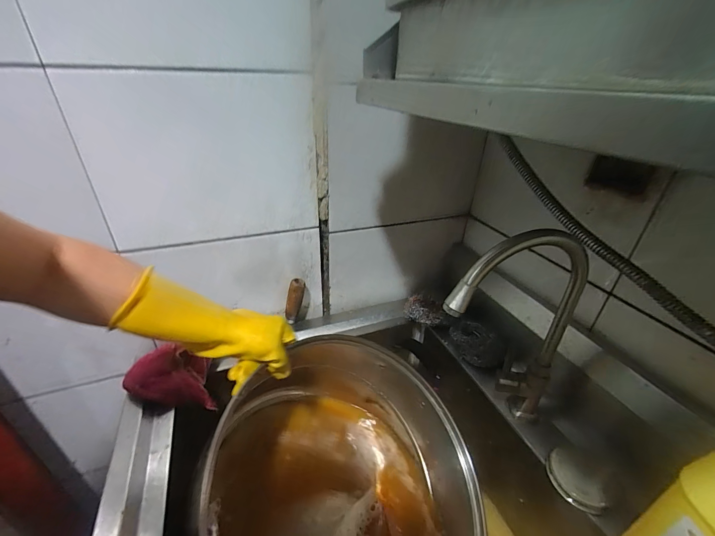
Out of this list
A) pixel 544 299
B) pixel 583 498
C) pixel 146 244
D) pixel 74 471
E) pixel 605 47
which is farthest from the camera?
pixel 74 471

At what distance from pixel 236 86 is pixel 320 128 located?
0.14 meters

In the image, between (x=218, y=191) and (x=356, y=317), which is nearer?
(x=218, y=191)

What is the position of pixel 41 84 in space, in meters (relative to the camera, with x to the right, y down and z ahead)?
(-0.388, -0.225, 0.400)

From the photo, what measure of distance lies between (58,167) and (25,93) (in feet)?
0.30

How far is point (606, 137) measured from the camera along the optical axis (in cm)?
15.2

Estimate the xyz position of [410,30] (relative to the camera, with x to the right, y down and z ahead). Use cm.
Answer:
(5.3, -24.1, 33.1)

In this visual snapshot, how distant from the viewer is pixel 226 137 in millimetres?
491

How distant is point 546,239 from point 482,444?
1.422 ft

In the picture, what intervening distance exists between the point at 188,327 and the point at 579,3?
1.447 feet

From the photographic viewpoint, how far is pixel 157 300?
364mm

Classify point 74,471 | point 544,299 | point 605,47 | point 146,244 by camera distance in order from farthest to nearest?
1. point 74,471
2. point 544,299
3. point 146,244
4. point 605,47

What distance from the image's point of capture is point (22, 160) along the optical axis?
0.43 metres

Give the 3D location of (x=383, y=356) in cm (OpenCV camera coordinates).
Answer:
(4.8, 16.0, 58.9)

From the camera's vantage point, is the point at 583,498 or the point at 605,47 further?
the point at 583,498

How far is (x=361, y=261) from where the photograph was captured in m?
0.68

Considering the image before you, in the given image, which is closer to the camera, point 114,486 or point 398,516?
point 114,486

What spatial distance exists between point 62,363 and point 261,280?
370mm

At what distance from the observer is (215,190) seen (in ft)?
1.72

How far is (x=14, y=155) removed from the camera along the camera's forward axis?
42.5 cm

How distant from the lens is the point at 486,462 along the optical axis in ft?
1.96

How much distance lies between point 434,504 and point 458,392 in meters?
0.19

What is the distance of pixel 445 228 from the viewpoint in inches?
29.46
